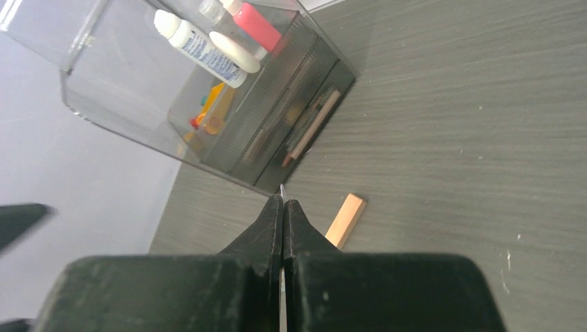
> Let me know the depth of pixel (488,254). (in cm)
29.6 cm
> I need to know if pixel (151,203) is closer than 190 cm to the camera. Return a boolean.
True
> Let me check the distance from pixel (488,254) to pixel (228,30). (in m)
0.440 m
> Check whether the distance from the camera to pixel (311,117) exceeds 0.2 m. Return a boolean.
True
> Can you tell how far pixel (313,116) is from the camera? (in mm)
479 mm
